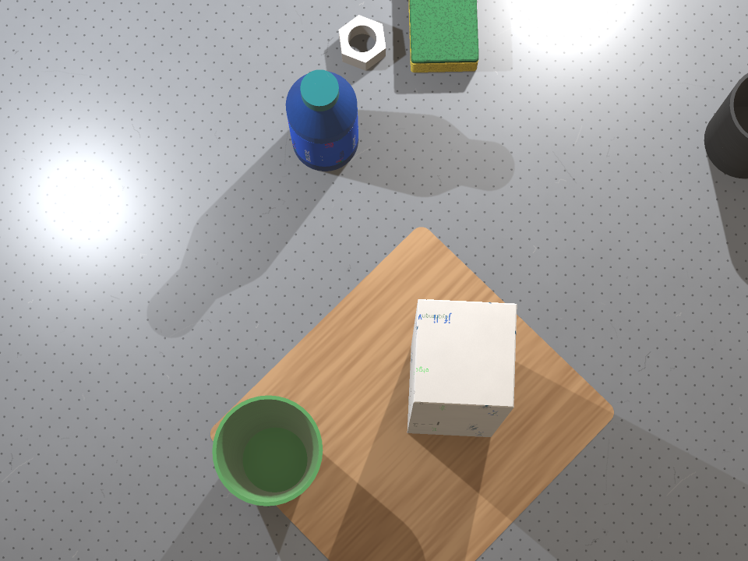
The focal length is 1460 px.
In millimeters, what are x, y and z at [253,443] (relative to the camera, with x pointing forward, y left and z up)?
(1210, 100, -135)

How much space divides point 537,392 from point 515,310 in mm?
212

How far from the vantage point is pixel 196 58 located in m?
1.285

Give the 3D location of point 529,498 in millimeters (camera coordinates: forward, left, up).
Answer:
(1205, -128, -180)

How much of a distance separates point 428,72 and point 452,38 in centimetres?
3.9

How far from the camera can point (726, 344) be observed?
123.2 centimetres

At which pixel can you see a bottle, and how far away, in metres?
[322,120], 1.158 metres

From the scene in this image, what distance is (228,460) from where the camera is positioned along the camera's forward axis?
1160mm

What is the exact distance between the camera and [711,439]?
1.215 m

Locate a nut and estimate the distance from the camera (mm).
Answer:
[362,28], 1276 mm

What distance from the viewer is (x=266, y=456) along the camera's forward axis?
3.964 ft

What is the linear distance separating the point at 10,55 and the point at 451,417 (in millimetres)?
521

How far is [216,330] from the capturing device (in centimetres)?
123.5

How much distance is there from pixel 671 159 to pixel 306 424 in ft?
1.303

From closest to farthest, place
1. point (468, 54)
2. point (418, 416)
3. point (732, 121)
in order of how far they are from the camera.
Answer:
point (418, 416) → point (732, 121) → point (468, 54)

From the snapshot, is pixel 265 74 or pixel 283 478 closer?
pixel 283 478

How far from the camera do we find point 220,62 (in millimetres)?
1284

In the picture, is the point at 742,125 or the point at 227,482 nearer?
the point at 227,482

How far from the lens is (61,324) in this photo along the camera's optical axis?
4.054ft
